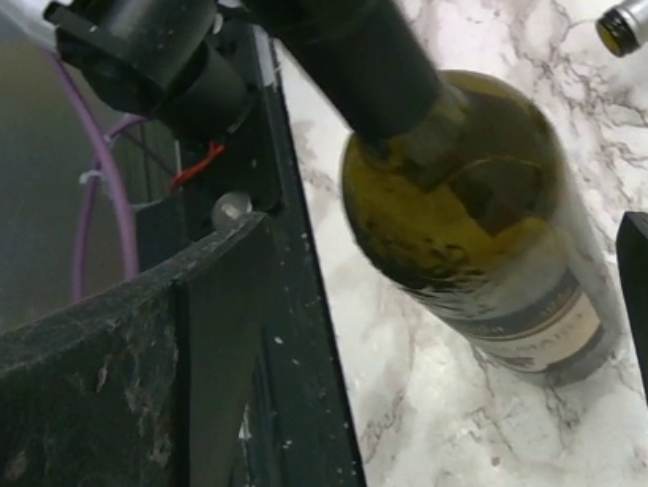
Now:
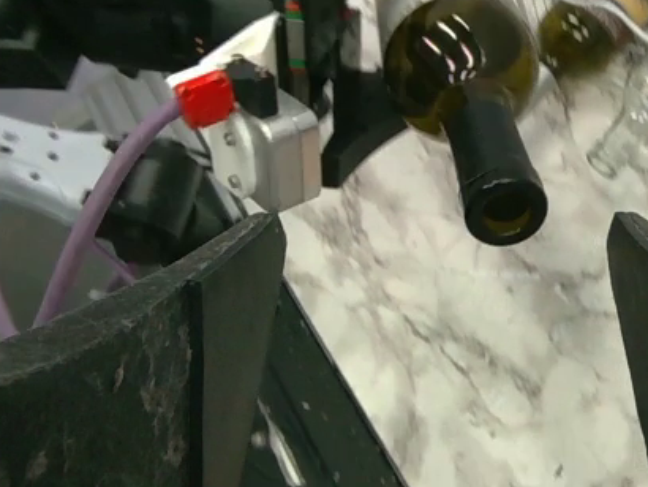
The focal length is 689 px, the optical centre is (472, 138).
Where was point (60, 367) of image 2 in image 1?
on the gripper
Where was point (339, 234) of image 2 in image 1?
hidden
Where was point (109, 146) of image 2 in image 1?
out of view
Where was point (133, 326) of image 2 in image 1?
on the gripper
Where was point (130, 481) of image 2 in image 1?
on the gripper
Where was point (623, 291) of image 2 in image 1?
on the gripper
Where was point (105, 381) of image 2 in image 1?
on the gripper
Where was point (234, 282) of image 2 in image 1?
on the gripper
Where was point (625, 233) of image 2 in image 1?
on the gripper
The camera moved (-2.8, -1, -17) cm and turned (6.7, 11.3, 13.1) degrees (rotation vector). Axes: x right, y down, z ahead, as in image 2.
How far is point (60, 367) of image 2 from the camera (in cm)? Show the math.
Match in image 1: it moves with the camera, so can't triangulate
Depth ~ 7.1 cm
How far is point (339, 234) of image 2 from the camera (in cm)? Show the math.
Match in image 1: hidden, so can't triangulate
Depth ~ 61.5 cm
